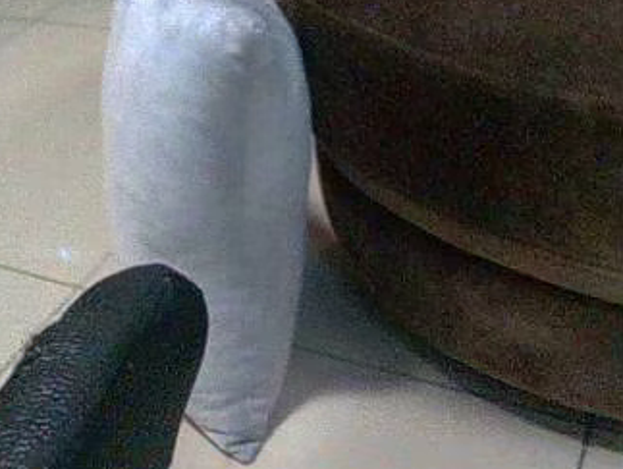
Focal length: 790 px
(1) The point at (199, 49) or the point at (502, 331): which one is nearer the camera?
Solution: The point at (199, 49)
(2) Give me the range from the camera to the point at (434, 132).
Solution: About 492 millimeters
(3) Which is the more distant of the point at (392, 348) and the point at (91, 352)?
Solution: The point at (392, 348)
